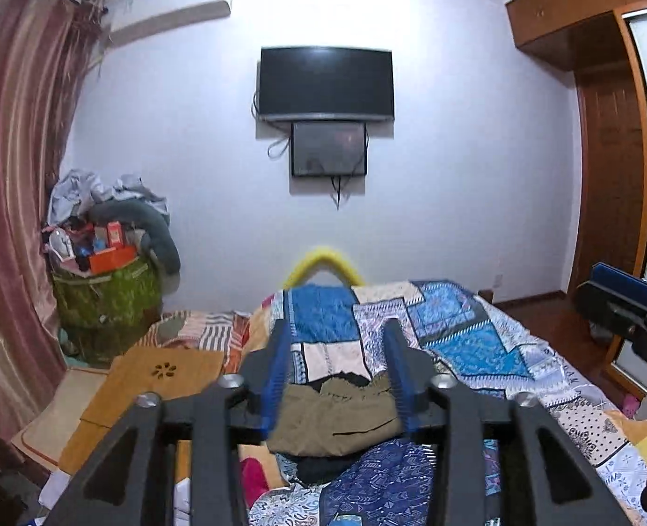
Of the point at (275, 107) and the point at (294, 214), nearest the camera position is the point at (275, 107).
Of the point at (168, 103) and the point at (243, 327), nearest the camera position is the point at (243, 327).
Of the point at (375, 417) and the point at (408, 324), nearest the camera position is the point at (375, 417).
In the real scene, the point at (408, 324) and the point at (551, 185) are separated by 1.9 metres, point to point.
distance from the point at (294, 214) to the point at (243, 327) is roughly 0.8 metres
